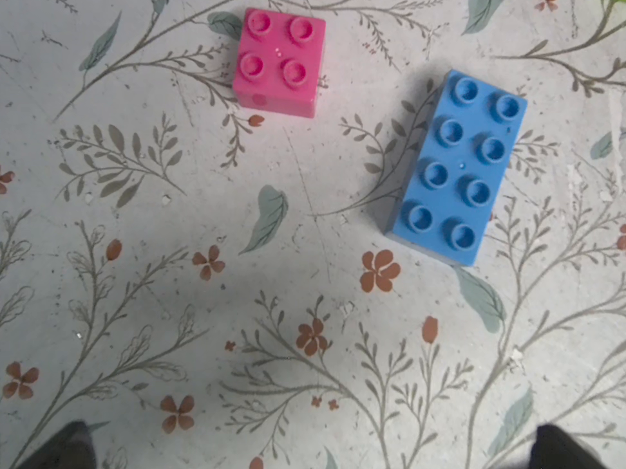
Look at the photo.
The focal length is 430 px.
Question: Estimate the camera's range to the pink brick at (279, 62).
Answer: I'd say 16.0 centimeters.

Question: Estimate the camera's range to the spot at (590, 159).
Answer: I'd say 17.7 centimeters.

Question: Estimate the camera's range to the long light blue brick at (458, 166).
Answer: I'd say 15.8 centimeters.

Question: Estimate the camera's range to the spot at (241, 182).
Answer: I'd say 17.8 centimeters.

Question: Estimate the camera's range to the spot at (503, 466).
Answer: I'd say 17.0 centimeters.

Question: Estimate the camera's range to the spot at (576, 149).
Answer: I'd say 17.7 centimeters.

